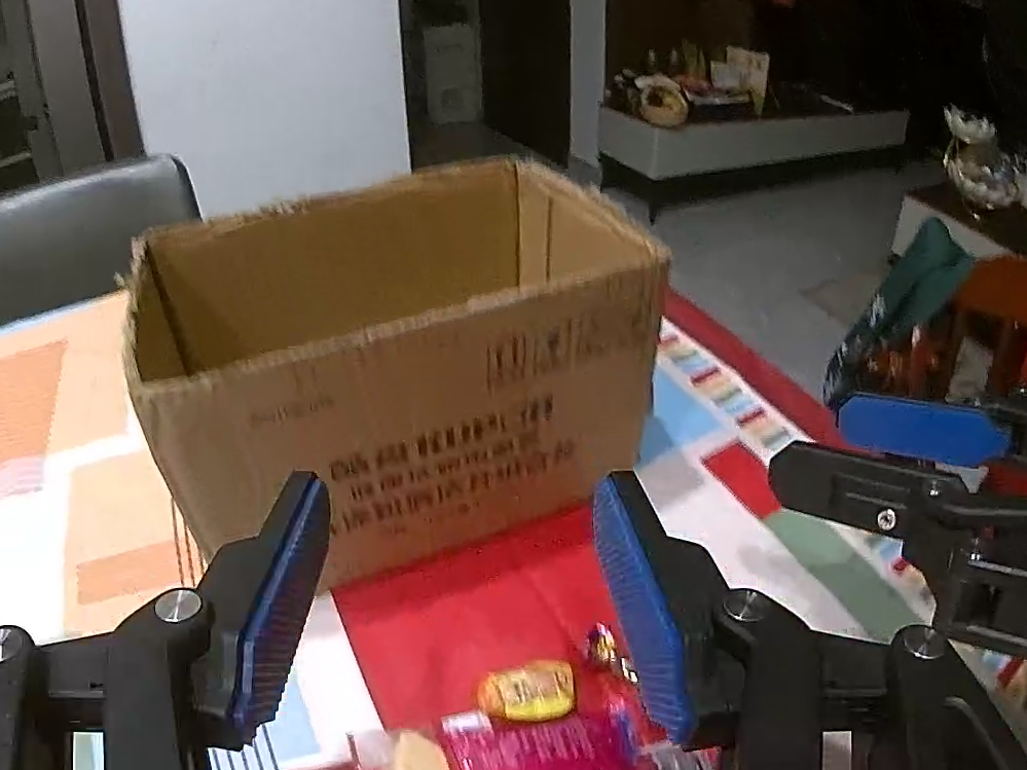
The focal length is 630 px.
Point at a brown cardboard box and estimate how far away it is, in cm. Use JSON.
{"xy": [443, 342], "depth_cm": 24.0}
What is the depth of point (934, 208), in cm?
151.1
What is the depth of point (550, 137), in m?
2.982
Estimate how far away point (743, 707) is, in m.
0.059
